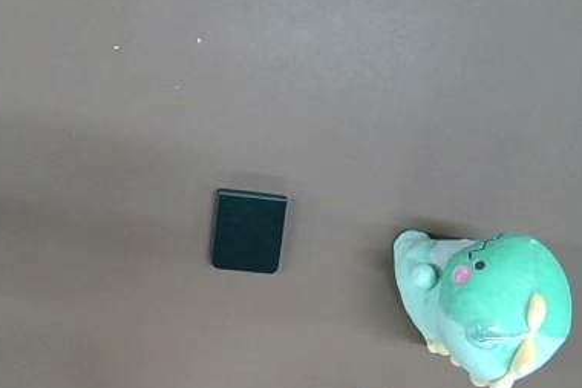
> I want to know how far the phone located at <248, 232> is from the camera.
Looks like 62.0 centimetres.
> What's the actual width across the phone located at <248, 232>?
7.2 centimetres or so.
